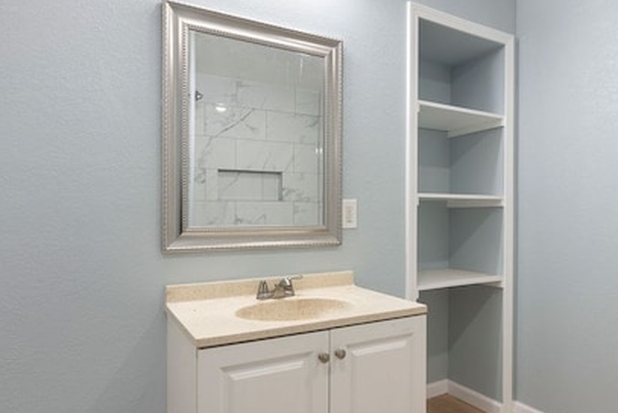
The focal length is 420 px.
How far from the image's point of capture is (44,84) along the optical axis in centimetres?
135

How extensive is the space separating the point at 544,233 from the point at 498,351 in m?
0.69

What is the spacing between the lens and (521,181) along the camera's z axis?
2310 mm

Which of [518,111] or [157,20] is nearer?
[157,20]

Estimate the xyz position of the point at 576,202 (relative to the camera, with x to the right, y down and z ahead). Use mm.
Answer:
(1311, -12, 2020)

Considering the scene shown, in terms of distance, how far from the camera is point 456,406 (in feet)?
7.83

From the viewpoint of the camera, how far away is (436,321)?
2546 millimetres

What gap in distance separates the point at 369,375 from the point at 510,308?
1.37m

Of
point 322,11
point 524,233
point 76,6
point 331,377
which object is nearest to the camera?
point 331,377

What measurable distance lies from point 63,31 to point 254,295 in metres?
1.05

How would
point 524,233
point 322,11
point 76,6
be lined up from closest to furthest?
1. point 76,6
2. point 322,11
3. point 524,233

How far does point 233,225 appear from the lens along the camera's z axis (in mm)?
1598

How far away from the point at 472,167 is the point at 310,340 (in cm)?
173

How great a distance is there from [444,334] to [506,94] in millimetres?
1448

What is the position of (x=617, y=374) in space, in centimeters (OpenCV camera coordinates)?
(141, 77, 181)

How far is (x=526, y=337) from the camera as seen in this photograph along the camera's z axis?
7.35 ft

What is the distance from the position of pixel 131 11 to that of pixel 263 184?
0.71 m

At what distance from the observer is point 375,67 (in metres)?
1.93

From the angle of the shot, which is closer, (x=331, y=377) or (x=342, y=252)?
(x=331, y=377)

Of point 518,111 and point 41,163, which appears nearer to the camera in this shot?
point 41,163

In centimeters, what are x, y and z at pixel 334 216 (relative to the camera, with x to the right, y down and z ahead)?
(11, 5, 178)

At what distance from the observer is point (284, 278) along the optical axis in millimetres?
1603

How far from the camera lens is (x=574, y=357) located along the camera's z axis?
1989 millimetres
